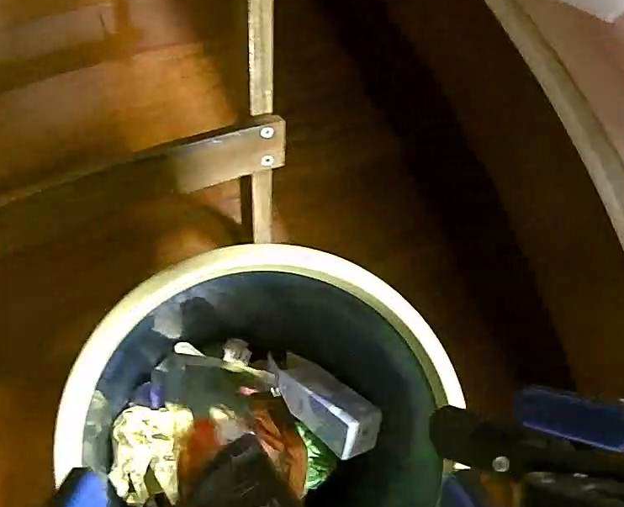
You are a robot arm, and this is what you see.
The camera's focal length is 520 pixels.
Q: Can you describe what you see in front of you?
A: I'm looking down into a round, dark container with a pale rim, which holds a jumble of items, including crumpled gold-coloured wrapping and a pale box. It stands on a brown wooden floor beside a wooden frame. Dark and blue parts that look like my gripper show along the lower edge of the view.
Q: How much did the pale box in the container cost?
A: I can't tell from the photo.
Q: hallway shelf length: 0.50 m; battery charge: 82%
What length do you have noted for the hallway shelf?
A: The hallway shelf is noted as 0.50 m long.
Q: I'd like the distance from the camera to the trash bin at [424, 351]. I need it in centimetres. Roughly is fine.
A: Approximately 28cm
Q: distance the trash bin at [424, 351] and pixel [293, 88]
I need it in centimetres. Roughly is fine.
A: Approximately 43cm
